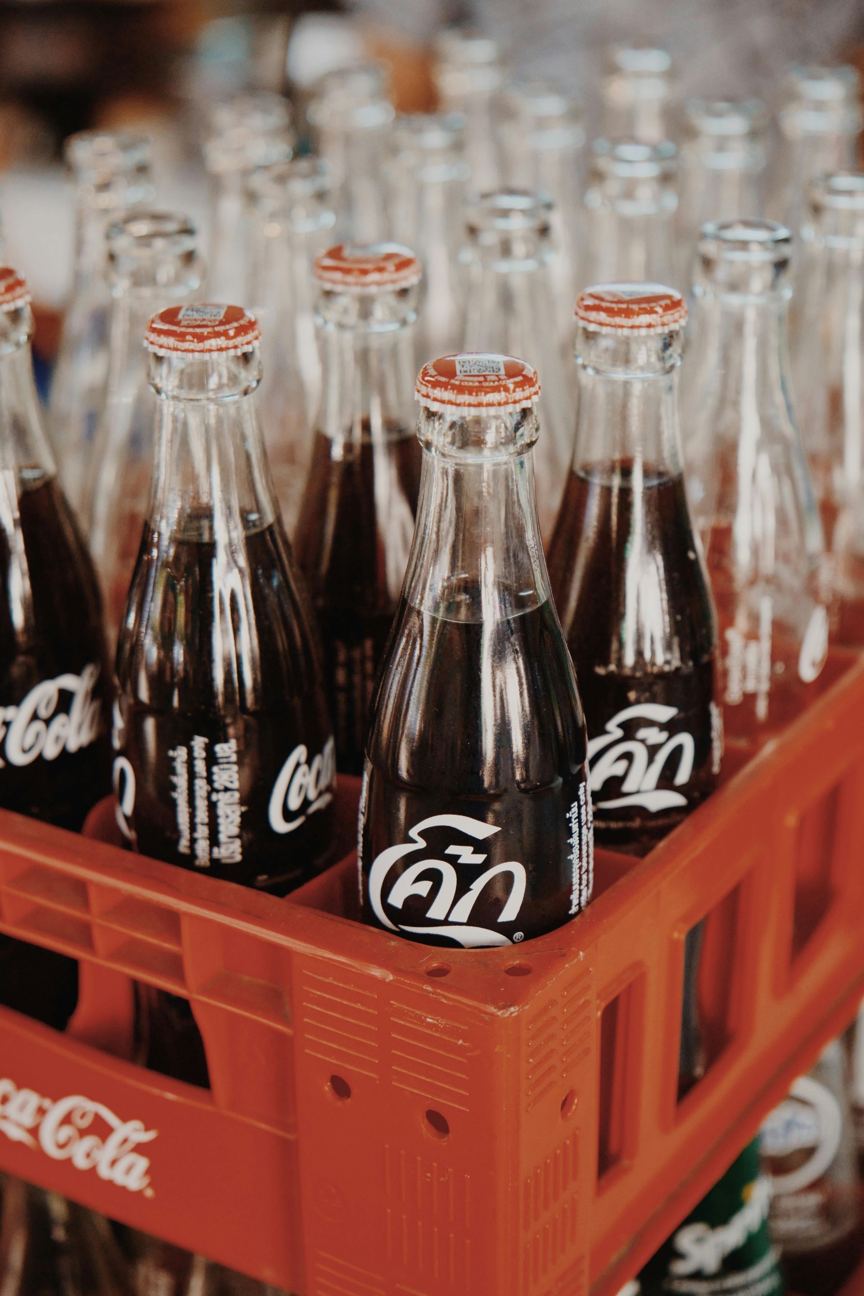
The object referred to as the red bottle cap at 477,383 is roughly 3.1 cm long.
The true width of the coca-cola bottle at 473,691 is 5.3 cm.
